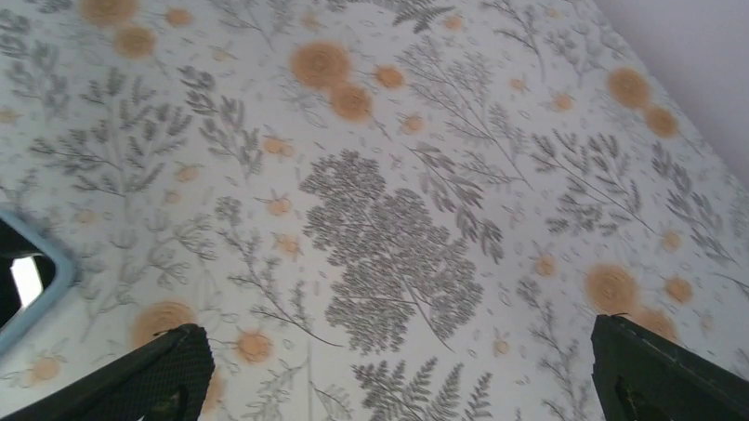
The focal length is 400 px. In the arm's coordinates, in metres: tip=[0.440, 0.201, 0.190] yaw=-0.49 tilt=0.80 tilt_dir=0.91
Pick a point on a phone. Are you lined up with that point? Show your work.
Phone: at (36, 268)
Spot straight below the gripper: (360, 344)
Offset right in the picture ≈ -0.197 m
Offset up in the picture ≈ 0.042 m
Picture right, in the arm's axes = (cos(yaw), sin(yaw)) = (cos(-0.49), sin(-0.49)) = (0.882, -0.471)
Picture up, in the arm's axes = (-sin(yaw), cos(yaw)) = (0.471, 0.882)
Move = offset right × picture right + offset up × picture up = -0.197 × (0.882, -0.471) + 0.042 × (0.471, 0.882) = (-0.154, 0.130) m
New position = tip + move = (0.440, 0.201) + (-0.154, 0.130) = (0.286, 0.331) m
Length of the move = √((-0.154)² + 0.130²) = 0.202 m
Lined up (within 0.02 m)? 0.202 ≥ 0.02, so no
